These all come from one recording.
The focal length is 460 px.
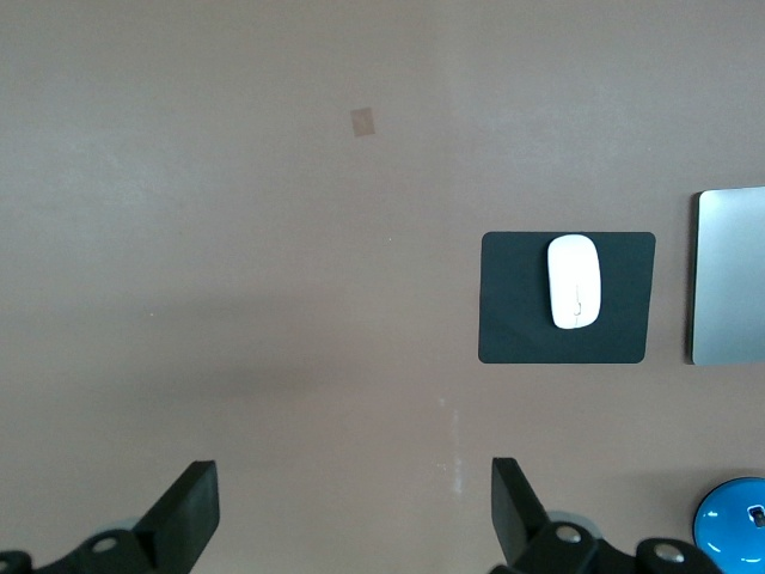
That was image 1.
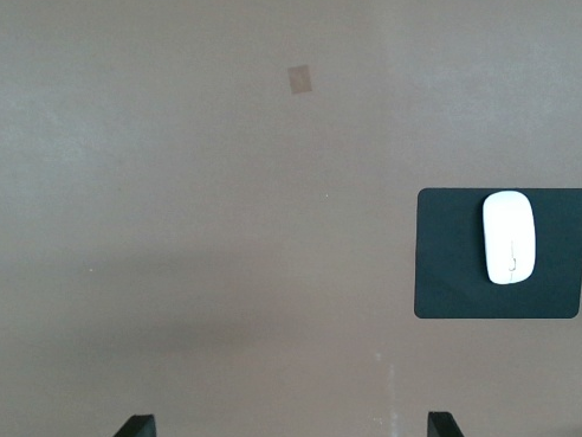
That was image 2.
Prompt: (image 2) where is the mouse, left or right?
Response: right

